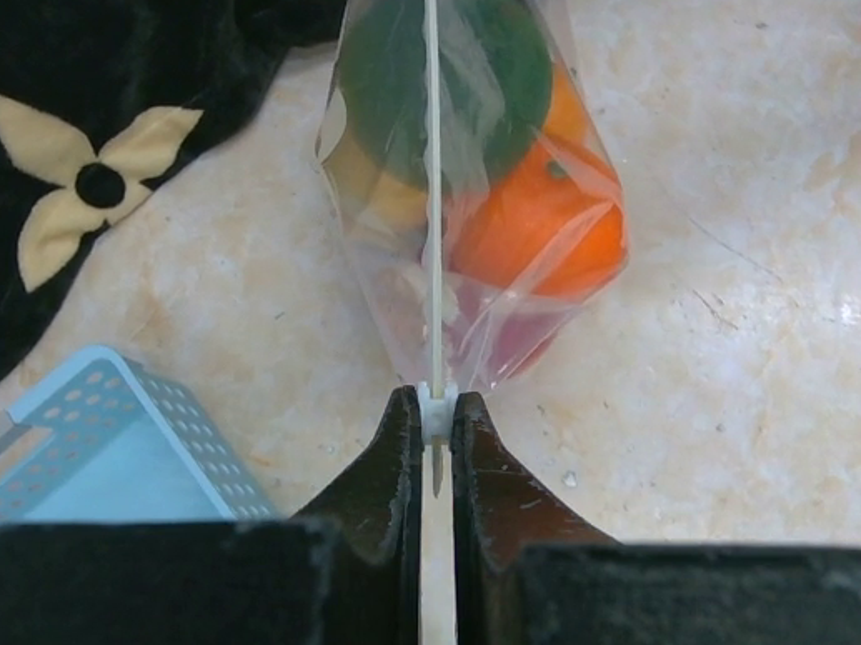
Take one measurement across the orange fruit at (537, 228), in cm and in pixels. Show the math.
Physical size ≈ 5.8 cm
Endpoints: (529, 292), (549, 138)
Size in the image = √((549 − 529)² + (292 − 138)²) = 155 px
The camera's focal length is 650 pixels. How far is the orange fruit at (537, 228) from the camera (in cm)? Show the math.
Distance from the camera = focal length × physical size ÷ size in the image = 650 × 5.8 ÷ 155 = 24.3 cm
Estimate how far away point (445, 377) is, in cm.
14.3
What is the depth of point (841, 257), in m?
0.380
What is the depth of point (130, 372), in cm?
33.3
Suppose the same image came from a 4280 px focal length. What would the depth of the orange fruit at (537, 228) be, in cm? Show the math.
Distance from the camera = focal length × physical size ÷ size in the image = 4280 × 5.8 ÷ 155 = 160.2 cm
